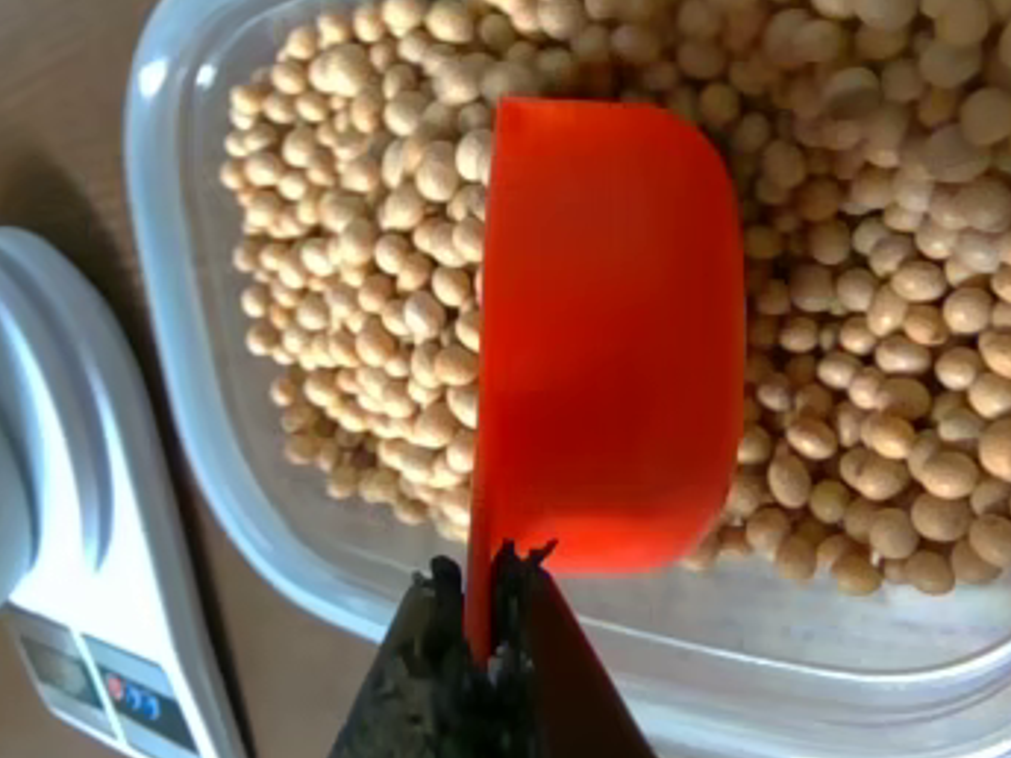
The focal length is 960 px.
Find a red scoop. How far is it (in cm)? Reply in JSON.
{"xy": [615, 245], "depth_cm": 10.9}
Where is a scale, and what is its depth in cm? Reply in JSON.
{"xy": [7, 321], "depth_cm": 31.7}
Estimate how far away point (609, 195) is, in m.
0.11
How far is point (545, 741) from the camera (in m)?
0.06
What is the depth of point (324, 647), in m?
0.30
